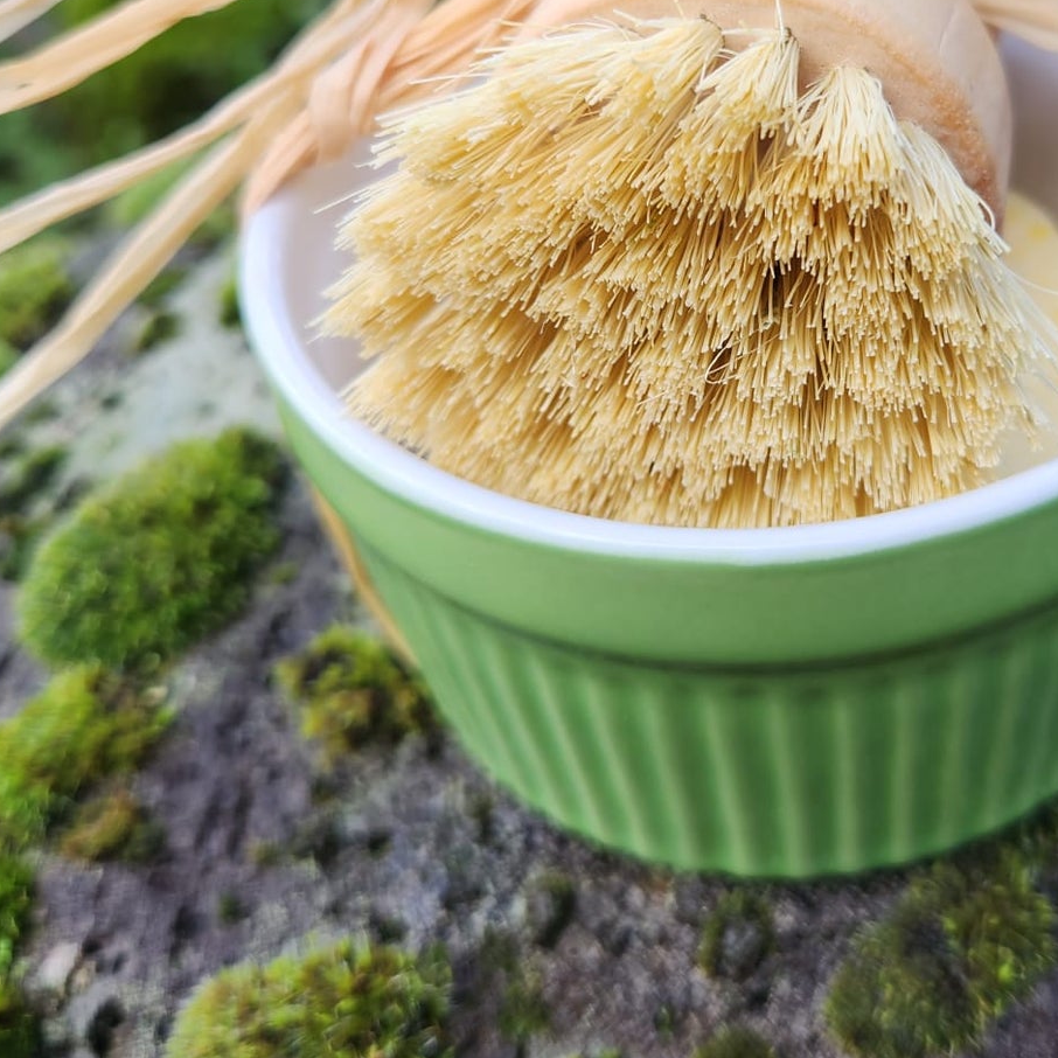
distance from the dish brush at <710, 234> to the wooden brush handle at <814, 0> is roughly 21 mm
